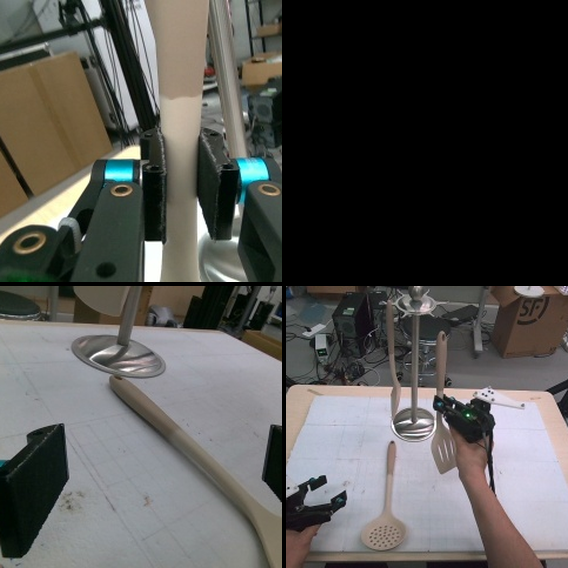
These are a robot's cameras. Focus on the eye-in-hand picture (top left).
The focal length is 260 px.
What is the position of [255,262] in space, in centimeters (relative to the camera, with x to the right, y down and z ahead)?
(3.1, 3.3, 6.7)

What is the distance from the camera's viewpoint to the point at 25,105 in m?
1.778

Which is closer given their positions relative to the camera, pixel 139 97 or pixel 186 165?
pixel 186 165

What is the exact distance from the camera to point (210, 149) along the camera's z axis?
0.083 meters

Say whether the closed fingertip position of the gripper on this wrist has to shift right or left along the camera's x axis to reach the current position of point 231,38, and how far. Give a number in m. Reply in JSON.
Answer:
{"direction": "right", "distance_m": 0.058}

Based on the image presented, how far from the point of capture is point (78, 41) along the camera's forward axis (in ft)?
6.918

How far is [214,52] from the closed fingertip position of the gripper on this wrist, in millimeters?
133

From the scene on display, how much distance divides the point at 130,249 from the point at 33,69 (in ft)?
6.407

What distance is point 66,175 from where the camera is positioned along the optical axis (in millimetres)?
2054

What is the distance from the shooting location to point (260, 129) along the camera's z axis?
1.612m

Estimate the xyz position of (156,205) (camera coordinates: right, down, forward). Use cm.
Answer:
(0.5, 1.9, 7.6)

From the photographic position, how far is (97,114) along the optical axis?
2.155 meters

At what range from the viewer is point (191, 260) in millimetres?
103

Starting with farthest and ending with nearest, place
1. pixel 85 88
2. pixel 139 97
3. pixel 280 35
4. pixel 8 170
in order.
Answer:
pixel 280 35 → pixel 85 88 → pixel 8 170 → pixel 139 97

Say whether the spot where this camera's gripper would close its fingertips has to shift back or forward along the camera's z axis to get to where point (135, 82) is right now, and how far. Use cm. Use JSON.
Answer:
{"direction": "forward", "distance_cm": 130.8}

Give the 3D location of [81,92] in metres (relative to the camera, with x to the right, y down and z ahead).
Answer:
(-0.464, -0.384, 2.032)

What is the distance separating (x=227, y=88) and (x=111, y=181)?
16.8cm

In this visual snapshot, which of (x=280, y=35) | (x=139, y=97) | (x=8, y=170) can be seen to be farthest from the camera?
(x=280, y=35)

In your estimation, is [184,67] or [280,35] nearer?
[184,67]

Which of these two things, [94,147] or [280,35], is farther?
[280,35]

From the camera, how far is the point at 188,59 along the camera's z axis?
7.8cm

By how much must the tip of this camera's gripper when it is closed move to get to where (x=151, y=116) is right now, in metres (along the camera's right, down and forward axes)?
(0.046, -0.148, 1.389)

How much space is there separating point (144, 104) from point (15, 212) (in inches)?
48.00

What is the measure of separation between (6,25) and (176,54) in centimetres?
285.5

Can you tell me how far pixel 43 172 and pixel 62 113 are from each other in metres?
0.461

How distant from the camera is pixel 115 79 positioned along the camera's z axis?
1462mm
